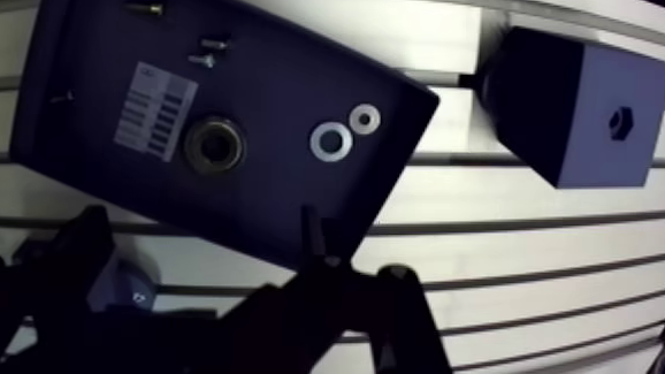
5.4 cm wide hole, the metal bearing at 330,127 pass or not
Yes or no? Yes
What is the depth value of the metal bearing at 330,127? 24.1 cm
